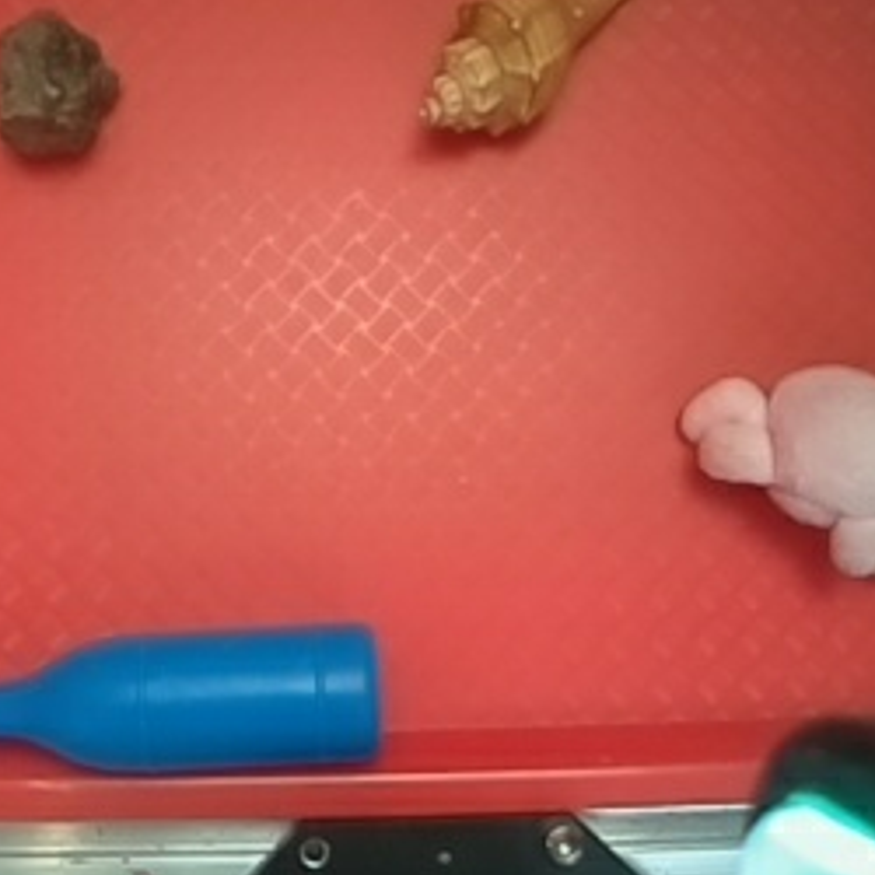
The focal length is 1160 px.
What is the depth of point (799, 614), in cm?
28.7
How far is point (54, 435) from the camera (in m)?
0.295
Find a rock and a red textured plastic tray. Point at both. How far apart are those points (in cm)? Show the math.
Rock: pixel (57, 82), depth ≈ 28.6 cm
Red textured plastic tray: pixel (327, 432), depth ≈ 29.5 cm
Difference across the image ≈ 11.0 cm
Depth difference = 29.5 − 28.6 = 0.9 cm
Total distance = √(difference across the image² + depth difference²) = √(11.0² + 0.9²) = 11.0 cm
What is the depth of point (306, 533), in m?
0.292
